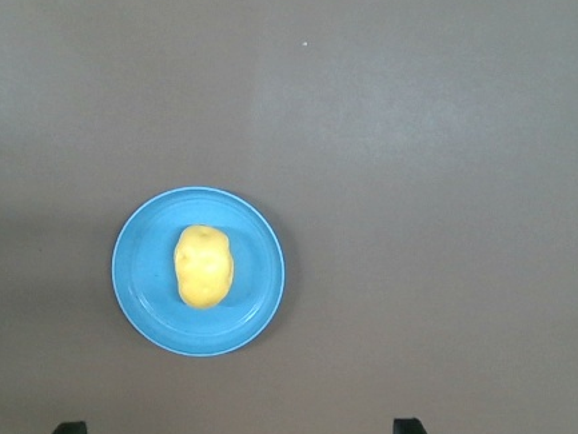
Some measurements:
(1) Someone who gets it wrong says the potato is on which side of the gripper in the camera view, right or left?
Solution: Right.
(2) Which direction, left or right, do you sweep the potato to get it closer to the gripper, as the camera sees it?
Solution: Right.
